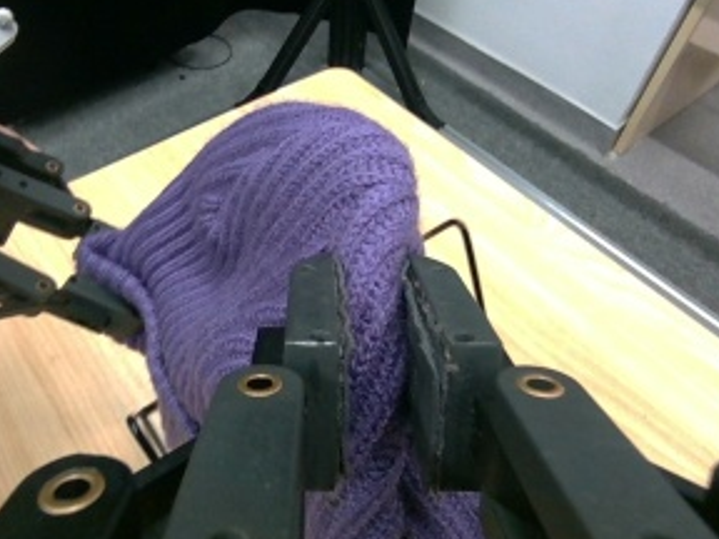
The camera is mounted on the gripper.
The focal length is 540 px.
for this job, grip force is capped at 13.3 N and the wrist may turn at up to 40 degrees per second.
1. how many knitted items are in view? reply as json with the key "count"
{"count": 1}
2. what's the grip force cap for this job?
the grip force is capped at 13.3 N.
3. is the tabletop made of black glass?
no, it looks like light wood
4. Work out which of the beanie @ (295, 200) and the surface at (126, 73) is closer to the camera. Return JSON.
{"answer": "beanie @ (295, 200)"}
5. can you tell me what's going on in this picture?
a purple knitted hat is being held by black robot grippers over a light wooden table, with a grey carpeted floor behind it.
